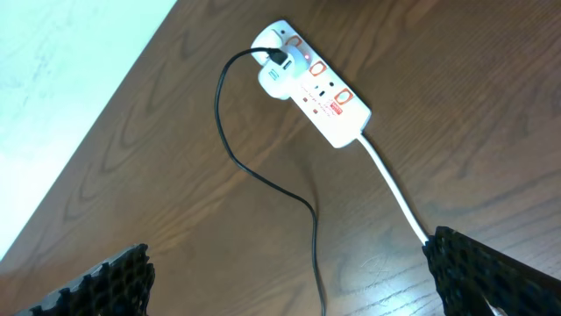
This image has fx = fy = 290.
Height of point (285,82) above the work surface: 2.3 in
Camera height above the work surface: 15.4 in
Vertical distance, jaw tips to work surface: 12.1 in
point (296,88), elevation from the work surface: 1.0 in
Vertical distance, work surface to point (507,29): 0.0 in
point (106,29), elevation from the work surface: 3.0 in
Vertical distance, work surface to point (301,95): 0.9 in
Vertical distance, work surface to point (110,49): 2.0 in
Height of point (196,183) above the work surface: 0.0 in
